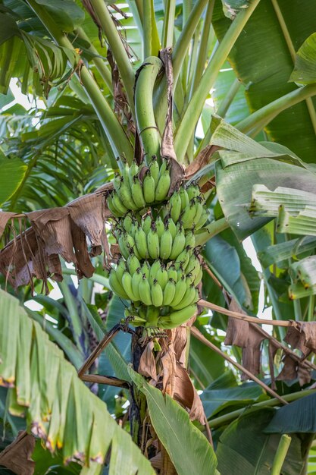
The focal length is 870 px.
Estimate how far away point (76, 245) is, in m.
3.407
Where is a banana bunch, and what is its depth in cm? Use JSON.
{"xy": [158, 281], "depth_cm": 307.9}
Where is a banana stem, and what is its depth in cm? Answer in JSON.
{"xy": [147, 107], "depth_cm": 340.1}
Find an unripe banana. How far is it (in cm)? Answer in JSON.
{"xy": [177, 317], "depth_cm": 319.5}
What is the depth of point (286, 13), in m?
4.282
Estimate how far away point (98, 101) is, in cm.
366.1
